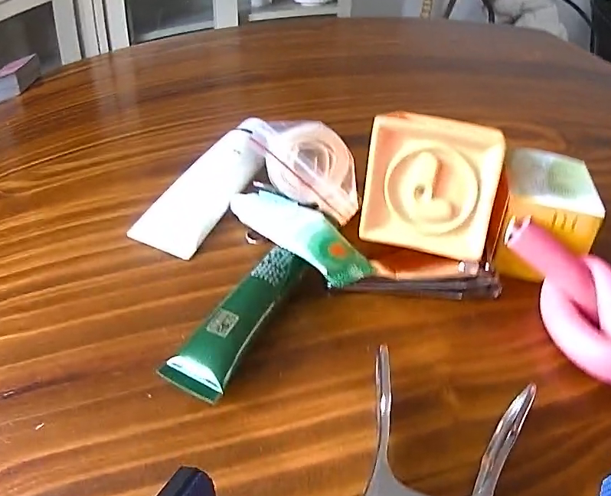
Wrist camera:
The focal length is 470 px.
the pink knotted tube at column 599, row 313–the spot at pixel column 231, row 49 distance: 50.7 centimetres
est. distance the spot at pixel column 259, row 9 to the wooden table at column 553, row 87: 140.3 centimetres
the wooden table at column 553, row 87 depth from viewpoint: 43.1 centimetres
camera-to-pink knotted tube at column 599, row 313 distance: 16.2 centimetres
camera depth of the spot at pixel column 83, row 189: 29.8 centimetres
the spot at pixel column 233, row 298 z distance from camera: 18.4 centimetres
